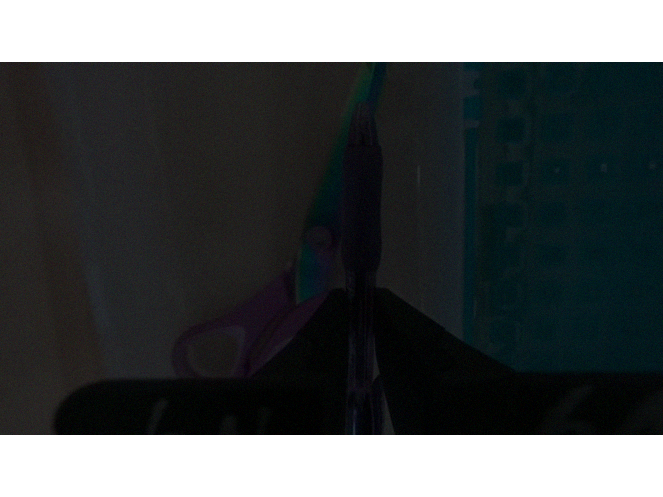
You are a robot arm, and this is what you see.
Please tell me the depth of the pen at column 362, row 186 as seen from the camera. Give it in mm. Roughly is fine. 87 millimeters
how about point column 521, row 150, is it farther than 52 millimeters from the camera yes
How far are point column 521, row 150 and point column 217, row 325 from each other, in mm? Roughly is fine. 147 millimeters
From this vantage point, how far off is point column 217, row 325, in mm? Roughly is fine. 153 millimeters
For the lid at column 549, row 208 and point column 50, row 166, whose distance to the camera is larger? point column 50, row 166
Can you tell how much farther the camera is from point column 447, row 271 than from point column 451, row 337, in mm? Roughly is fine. 68 millimeters
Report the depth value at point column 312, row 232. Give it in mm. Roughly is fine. 137 millimeters
